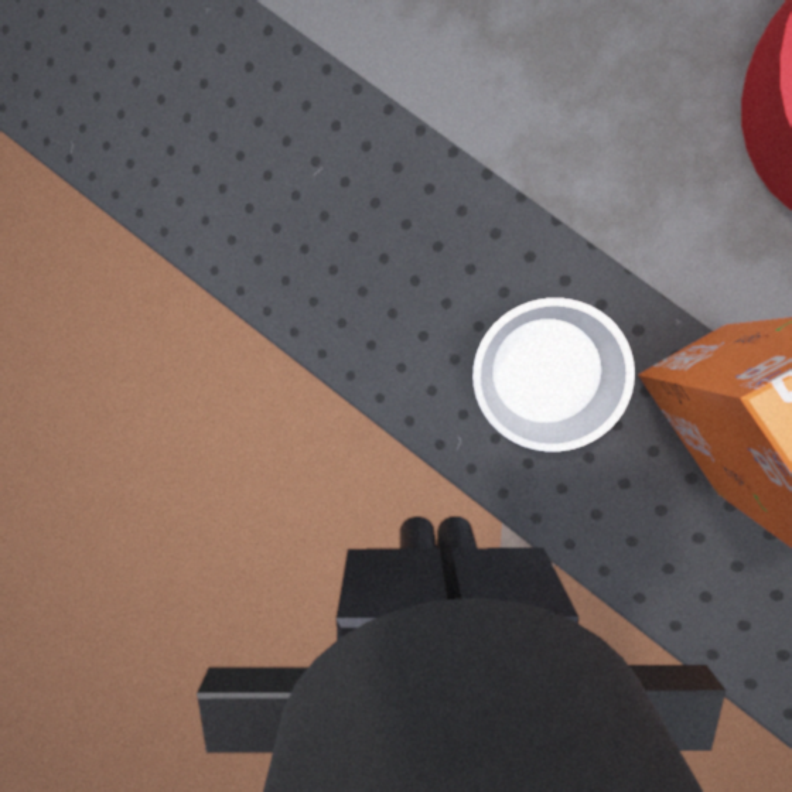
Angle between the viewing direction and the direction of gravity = 16°
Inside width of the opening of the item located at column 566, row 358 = 4.4 cm
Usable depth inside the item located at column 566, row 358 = 2.9 cm
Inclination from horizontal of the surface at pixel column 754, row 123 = 90°
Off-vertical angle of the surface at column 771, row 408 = 90°
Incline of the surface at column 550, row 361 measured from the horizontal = 0°
